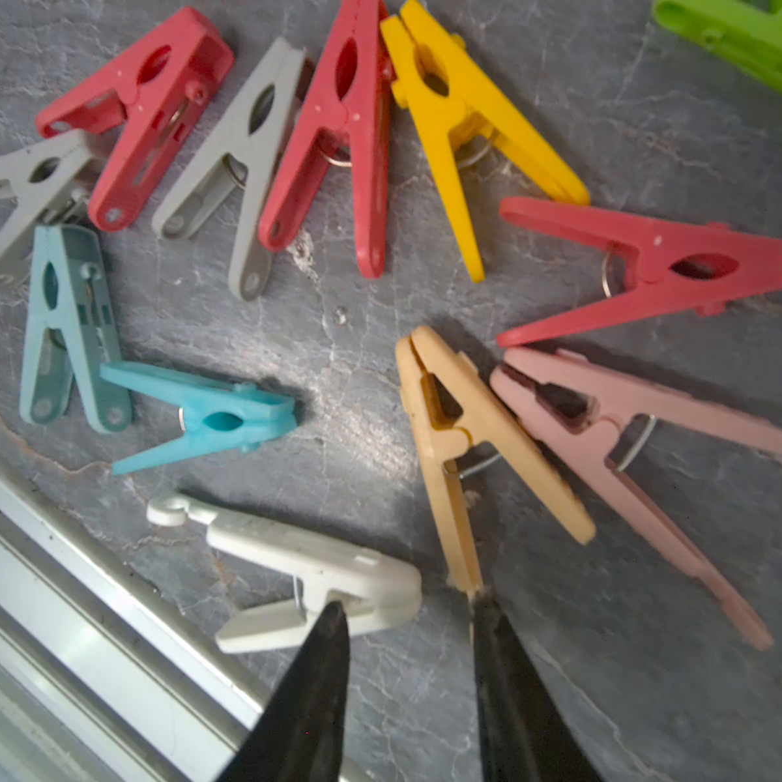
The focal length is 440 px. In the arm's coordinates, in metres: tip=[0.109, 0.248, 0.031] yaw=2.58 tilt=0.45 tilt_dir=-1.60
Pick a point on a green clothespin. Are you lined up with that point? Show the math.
Green clothespin: pixel (773, 44)
Where the gripper would land: (417, 594)
Gap right in the image: about 0.067 m
Gap up in the image: about 0.111 m
Image right, in the arm's axes = (cos(yaw), sin(yaw)) = (cos(2.58), sin(2.58)) = (-0.846, 0.533)
Image up, in the arm's axes = (-sin(yaw), cos(yaw)) = (-0.533, -0.846)
Move = gap right * image right + gap up * image up = 0.067 * (-0.846, 0.533) + 0.111 * (-0.533, -0.846) = (-0.116, -0.058) m
New position = tip + move = (0.109, 0.248) + (-0.116, -0.058) = (-0.007, 0.190) m
Length of the move = sqrt((-0.116)^2 + (-0.058)^2) = 0.130 m
Lined up (within 0.02 m)? 0.130 >= 0.02, so no
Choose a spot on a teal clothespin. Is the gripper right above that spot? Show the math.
Teal clothespin: pixel (69, 332)
Where the gripper would land: (417, 594)
Gap right in the image: about -0.097 m
Gap up in the image: about 0.060 m
Image right, in the arm's axes = (cos(yaw), sin(yaw)) = (cos(2.58), sin(2.58)) = (-0.846, 0.533)
Image up, in the arm's axes = (-sin(yaw), cos(yaw)) = (-0.533, -0.846)
Move = gap right * image right + gap up * image up = -0.097 * (-0.846, 0.533) + 0.060 * (-0.533, -0.846) = (0.050, -0.102) m
New position = tip + move = (0.109, 0.248) + (0.050, -0.102) = (0.159, 0.146) m
Length of the move = sqrt(0.050^2 + (-0.102)^2) = 0.114 m
Lined up (within 0.02 m)? 0.114 >= 0.02, so no
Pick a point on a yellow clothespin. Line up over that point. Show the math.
Yellow clothespin: pixel (460, 115)
Where the gripper would land: (417, 594)
Gap right in the image: about 0.009 m
Gap up in the image: about 0.102 m
Image right, in the arm's axes = (cos(yaw), sin(yaw)) = (cos(2.58), sin(2.58)) = (-0.846, 0.533)
Image up, in the arm's axes = (-sin(yaw), cos(yaw)) = (-0.533, -0.846)
Move = gap right * image right + gap up * image up = 0.009 * (-0.846, 0.533) + 0.102 * (-0.533, -0.846) = (-0.062, -0.081) m
New position = tip + move = (0.109, 0.248) + (-0.062, -0.081) = (0.047, 0.167) m
Length of the move = sqrt((-0.062)^2 + (-0.081)^2) = 0.102 m
Lined up already (within 0.02 m)? 0.102 >= 0.02, so no
